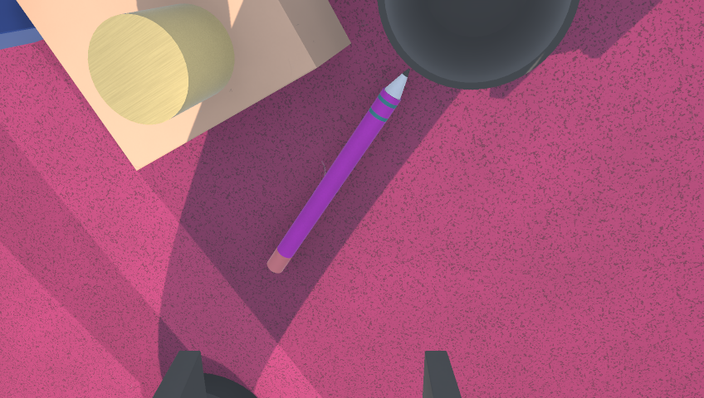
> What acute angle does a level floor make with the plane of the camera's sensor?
About 28 deg
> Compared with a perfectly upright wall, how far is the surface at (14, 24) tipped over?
About 0 deg
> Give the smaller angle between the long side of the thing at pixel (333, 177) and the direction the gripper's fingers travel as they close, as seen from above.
About 58 deg
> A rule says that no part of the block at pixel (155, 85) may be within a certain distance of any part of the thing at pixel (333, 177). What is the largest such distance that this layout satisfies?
About 2.6 cm
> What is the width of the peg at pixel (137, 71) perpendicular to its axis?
About 3.7 cm
